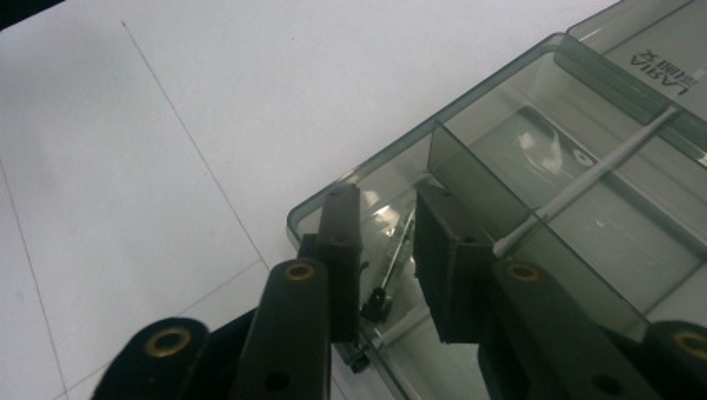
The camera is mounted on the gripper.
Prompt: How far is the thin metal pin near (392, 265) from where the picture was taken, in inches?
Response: The depth is 5.8 in.

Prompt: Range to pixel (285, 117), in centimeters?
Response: Roughly 18.8 cm.

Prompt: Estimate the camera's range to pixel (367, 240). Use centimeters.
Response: 15.5 cm or so.

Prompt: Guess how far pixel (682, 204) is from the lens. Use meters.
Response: Maybe 0.146 m.

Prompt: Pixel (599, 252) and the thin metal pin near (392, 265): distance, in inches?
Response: My estimate is 3.2 in.

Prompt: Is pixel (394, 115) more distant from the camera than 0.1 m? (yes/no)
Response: yes

